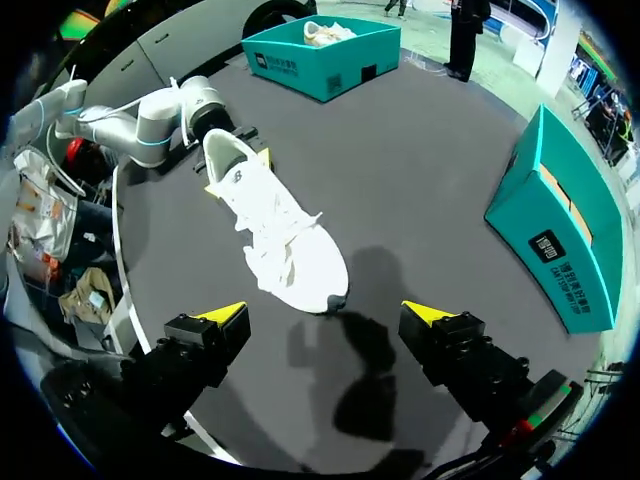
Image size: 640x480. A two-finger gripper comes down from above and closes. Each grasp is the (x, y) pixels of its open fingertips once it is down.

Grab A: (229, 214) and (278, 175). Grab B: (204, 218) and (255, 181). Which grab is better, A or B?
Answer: A

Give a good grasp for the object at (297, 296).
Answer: [[230, 217], [289, 183]]

